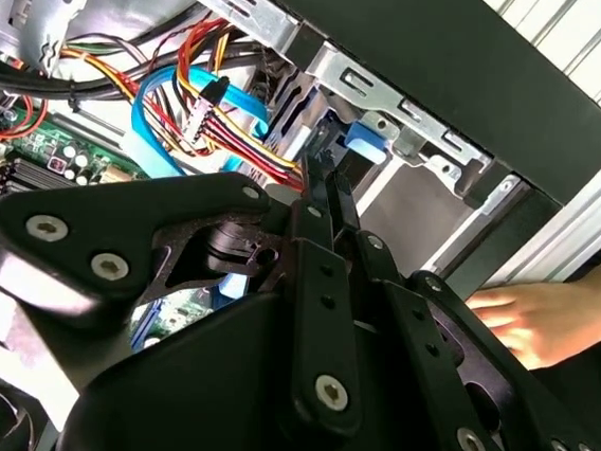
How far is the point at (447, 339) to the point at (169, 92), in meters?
roughly 0.231 meters

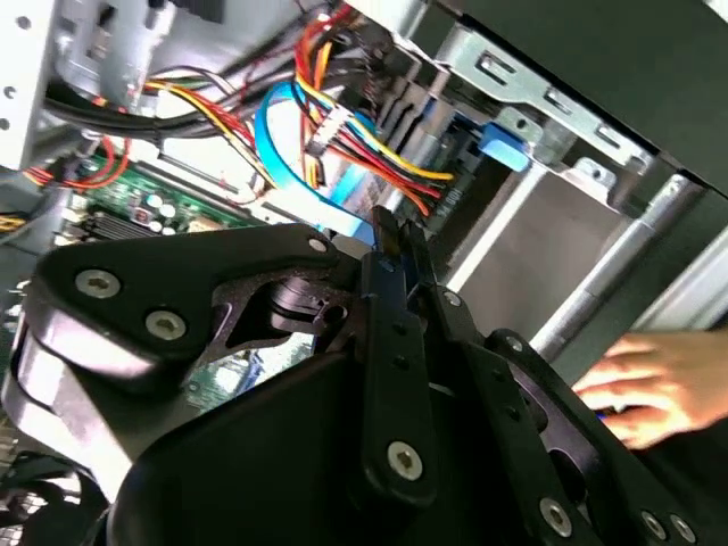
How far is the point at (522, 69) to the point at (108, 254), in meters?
roughly 0.121 meters

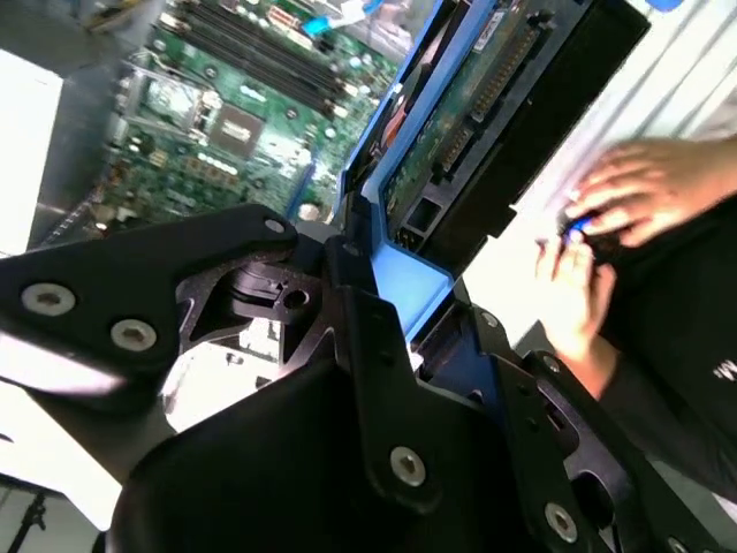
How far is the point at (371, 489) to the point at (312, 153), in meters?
roughly 0.402 meters

